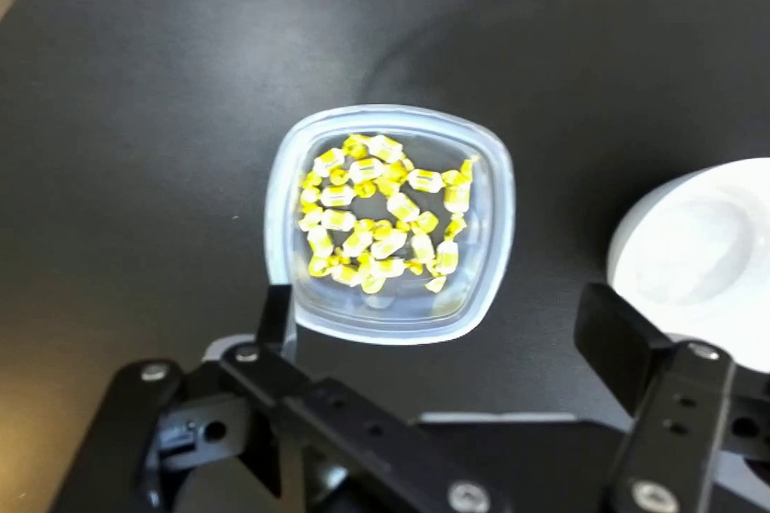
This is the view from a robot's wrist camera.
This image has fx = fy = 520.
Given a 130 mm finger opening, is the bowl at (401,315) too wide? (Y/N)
Y
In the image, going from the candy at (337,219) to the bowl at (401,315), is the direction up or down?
down
